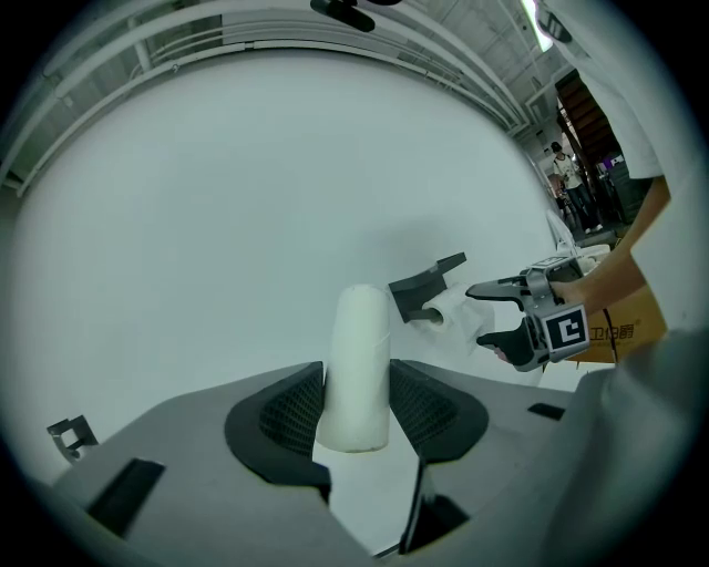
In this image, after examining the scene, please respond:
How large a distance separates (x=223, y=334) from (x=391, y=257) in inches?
15.52

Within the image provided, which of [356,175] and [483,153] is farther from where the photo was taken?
[483,153]

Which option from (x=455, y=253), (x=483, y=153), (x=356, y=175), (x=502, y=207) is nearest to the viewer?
(x=356, y=175)

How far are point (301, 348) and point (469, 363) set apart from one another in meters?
0.492

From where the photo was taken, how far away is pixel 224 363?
248mm

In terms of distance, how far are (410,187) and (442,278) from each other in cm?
29.0

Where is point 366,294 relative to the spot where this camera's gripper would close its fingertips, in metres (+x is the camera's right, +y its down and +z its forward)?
(-0.001, -0.045, 0.002)

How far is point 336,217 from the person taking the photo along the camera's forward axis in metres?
0.365

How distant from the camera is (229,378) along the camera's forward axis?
246mm

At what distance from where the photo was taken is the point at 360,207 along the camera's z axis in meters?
0.390

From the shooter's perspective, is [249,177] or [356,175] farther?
[356,175]

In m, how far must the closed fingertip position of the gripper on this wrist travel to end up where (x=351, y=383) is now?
0.022

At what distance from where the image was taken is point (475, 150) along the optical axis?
756 millimetres

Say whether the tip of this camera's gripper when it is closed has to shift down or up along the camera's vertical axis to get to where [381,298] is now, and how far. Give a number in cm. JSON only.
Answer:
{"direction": "up", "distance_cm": 4.2}

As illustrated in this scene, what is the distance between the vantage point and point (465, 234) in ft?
1.668

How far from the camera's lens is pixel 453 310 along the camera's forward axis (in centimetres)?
28.9

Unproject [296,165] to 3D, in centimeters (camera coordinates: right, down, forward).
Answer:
(-14.8, -29.2, 35.6)

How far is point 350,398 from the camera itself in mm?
88

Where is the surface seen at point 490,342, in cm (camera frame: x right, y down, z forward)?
(23.9, 10.9, 24.1)

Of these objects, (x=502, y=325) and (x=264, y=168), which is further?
(x=502, y=325)

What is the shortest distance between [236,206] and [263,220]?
0.242 feet

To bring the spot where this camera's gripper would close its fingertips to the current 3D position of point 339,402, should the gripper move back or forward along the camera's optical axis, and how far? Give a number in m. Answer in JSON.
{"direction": "back", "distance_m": 0.022}

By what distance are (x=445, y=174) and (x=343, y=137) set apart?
411 millimetres

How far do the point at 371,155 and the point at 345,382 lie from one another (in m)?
0.567

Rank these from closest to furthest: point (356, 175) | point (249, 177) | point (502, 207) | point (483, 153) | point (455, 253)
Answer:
point (249, 177)
point (356, 175)
point (455, 253)
point (502, 207)
point (483, 153)

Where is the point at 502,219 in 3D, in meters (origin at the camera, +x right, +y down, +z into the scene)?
(0.746, -0.317, 0.659)

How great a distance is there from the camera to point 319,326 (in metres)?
0.318
